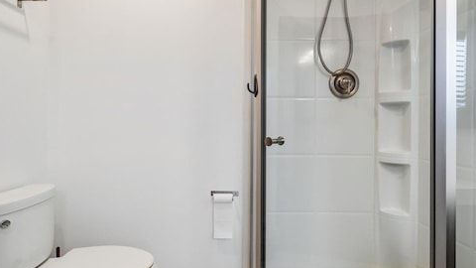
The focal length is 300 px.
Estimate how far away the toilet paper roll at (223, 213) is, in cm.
170.7
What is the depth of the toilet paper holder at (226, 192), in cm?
174.0
